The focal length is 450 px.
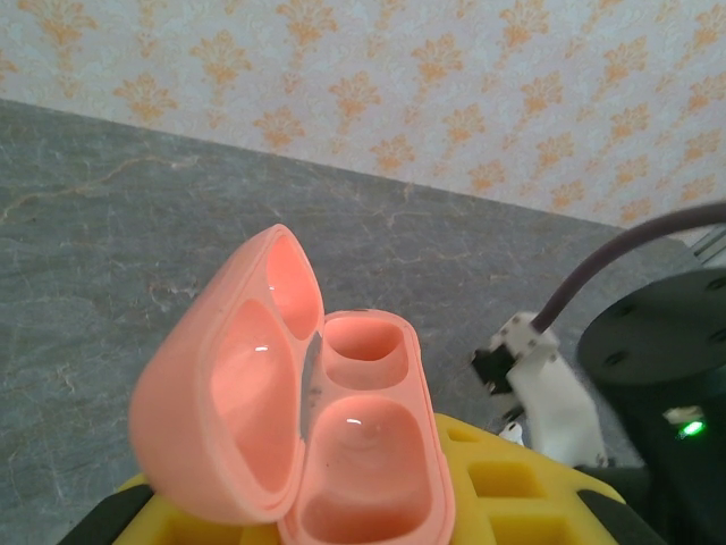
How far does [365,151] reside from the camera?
555 mm

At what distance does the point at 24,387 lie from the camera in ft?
0.949

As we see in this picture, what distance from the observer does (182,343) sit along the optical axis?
5.3 cm

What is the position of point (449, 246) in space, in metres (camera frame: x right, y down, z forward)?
(0.112, -0.032, 0.541)

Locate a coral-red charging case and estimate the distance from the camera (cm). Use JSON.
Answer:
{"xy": [365, 453], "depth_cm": 6.8}

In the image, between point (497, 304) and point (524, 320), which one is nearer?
point (524, 320)

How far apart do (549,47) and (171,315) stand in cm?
47.2

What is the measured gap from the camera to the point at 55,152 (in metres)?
0.422

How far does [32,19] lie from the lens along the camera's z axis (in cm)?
39.8

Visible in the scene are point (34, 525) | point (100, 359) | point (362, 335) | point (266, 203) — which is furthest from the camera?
point (266, 203)

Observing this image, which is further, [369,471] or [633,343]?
[633,343]

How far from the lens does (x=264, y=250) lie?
77mm

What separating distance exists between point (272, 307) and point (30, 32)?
49.2 centimetres

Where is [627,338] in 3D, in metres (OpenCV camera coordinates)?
(0.082, 0.020, 0.135)

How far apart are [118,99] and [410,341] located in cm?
49.6

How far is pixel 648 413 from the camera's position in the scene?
0.389ft

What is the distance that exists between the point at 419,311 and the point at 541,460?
15.23 inches

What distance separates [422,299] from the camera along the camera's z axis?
1.532 feet
